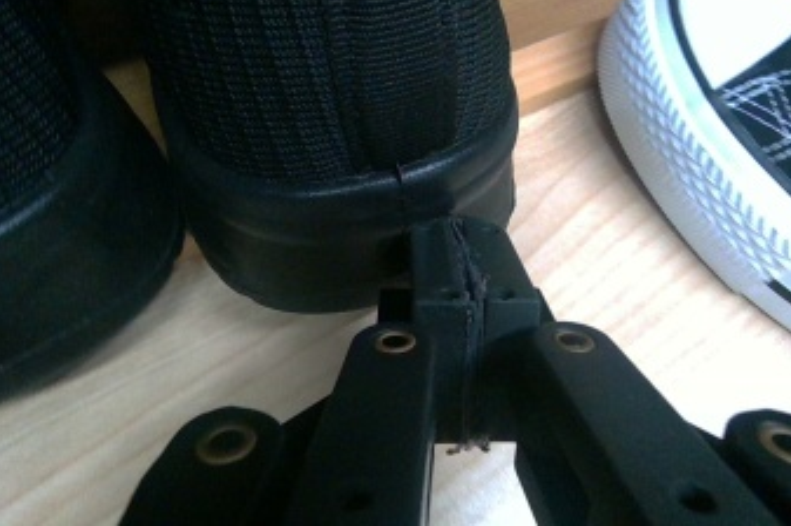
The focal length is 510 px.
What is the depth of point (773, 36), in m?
0.140
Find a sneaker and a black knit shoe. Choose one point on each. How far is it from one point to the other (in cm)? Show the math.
Sneaker: at (752, 66), depth ≈ 13.7 cm
Black knit shoe: at (45, 226), depth ≈ 8.7 cm
Offset in the image plane ≈ 16.3 cm
Depth offset = 13.7 - 8.7 = 5.0 cm
Straight-line distance = √(offset in the image plane² + depth offset²) = √(16.3² + 5.0²) = 17.0 cm
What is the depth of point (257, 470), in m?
0.054
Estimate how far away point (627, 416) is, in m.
0.058
